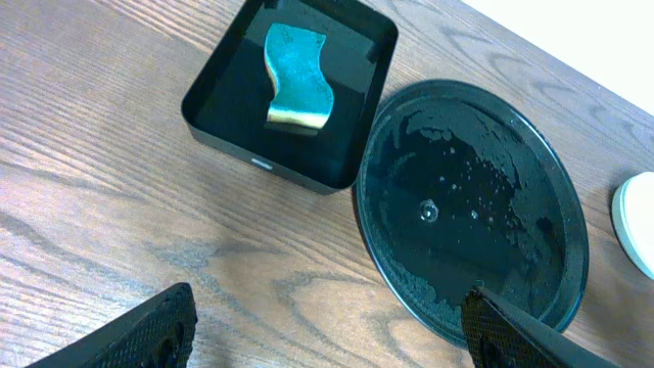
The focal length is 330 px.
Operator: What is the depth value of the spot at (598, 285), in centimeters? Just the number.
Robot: 47.6
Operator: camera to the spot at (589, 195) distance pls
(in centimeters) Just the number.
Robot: 53.3
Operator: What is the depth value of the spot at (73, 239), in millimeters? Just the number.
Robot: 279
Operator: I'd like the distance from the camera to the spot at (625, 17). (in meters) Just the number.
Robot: 0.559
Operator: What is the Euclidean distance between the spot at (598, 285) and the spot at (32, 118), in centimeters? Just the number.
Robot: 71.2
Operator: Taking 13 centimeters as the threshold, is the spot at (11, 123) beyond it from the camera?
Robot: Yes.
